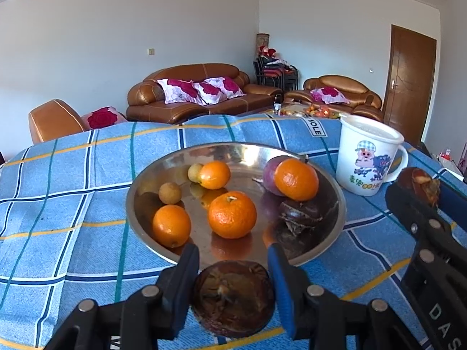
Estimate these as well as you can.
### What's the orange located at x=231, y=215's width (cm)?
4.6

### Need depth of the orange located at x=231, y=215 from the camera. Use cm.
19.7

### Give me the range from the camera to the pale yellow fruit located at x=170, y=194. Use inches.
9.8

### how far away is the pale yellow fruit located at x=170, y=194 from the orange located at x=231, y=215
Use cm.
9.2

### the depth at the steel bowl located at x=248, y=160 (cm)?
33.0

